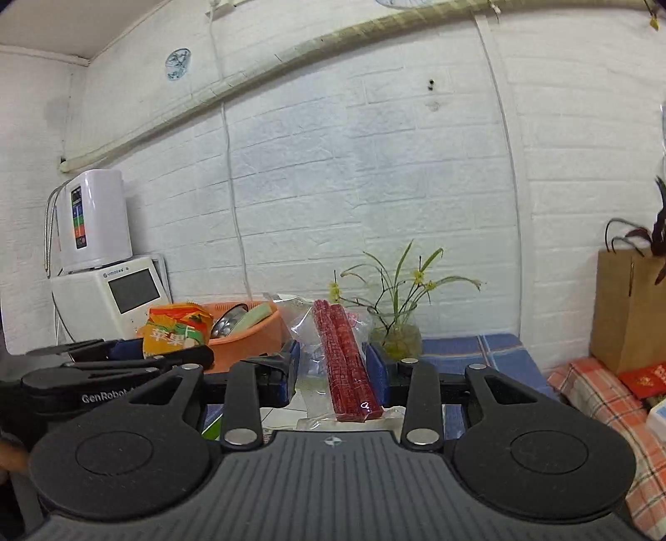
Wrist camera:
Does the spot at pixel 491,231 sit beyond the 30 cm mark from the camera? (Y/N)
Y

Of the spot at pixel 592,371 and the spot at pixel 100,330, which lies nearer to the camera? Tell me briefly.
The spot at pixel 592,371.

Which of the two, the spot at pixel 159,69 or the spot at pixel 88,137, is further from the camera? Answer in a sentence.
The spot at pixel 88,137 is farther.

